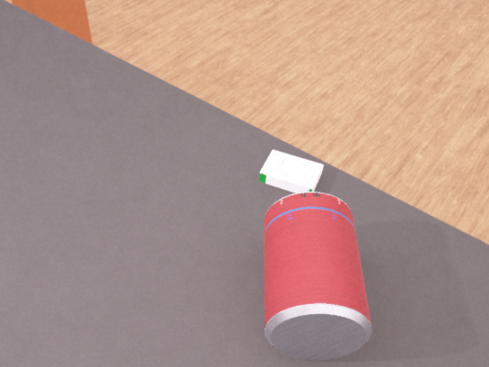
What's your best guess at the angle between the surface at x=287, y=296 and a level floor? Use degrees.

About 39 deg.

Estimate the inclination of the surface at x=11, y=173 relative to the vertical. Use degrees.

About 90 deg.

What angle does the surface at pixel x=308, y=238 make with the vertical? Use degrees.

About 79 deg.

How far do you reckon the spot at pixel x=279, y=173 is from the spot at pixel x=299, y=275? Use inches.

About 6.7 in.

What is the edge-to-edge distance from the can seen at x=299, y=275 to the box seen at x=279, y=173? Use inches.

About 2.3 in.

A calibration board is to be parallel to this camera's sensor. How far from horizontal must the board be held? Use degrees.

About 45 deg.

